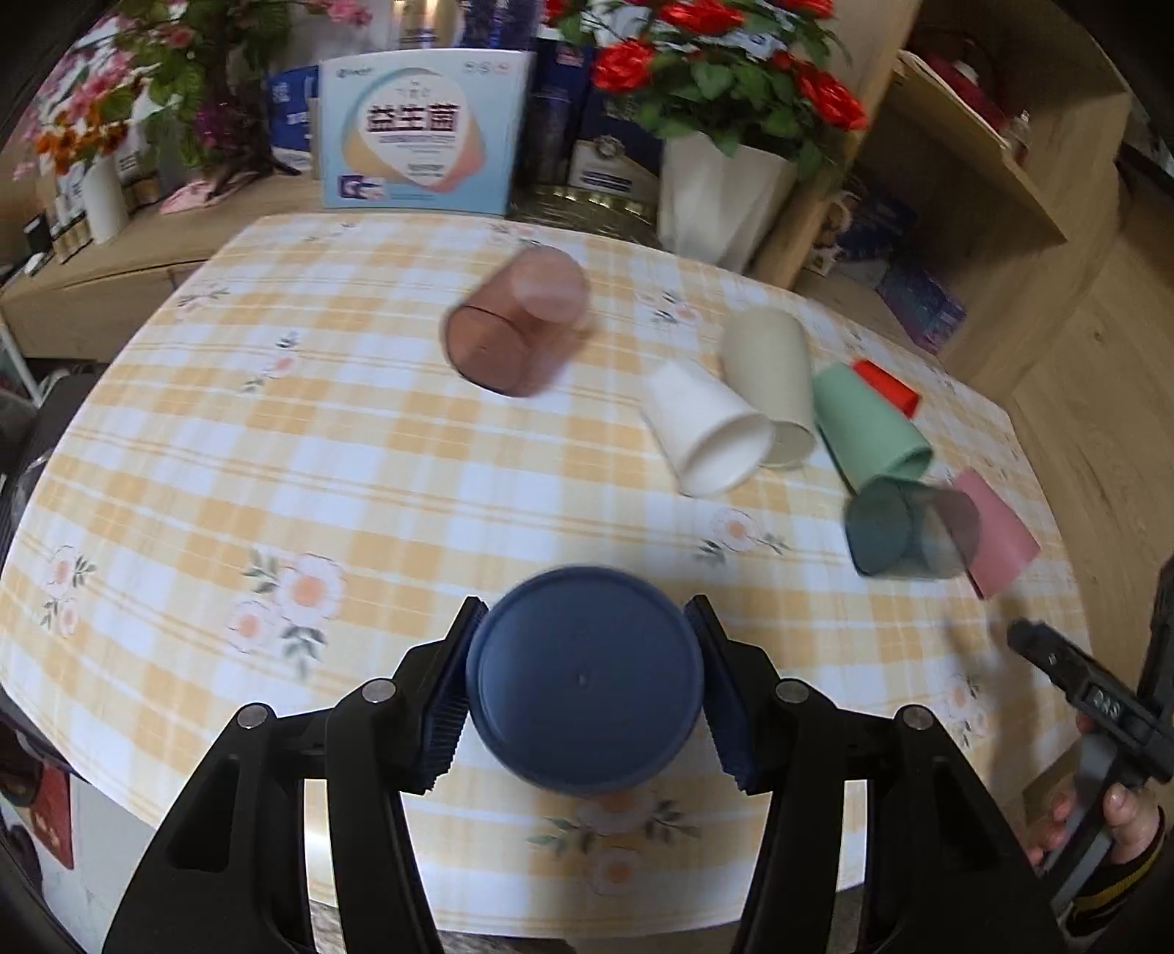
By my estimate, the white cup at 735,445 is 267mm from the camera.
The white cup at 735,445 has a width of 56mm.
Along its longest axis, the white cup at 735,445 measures 84mm.
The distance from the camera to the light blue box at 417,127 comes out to 407mm.
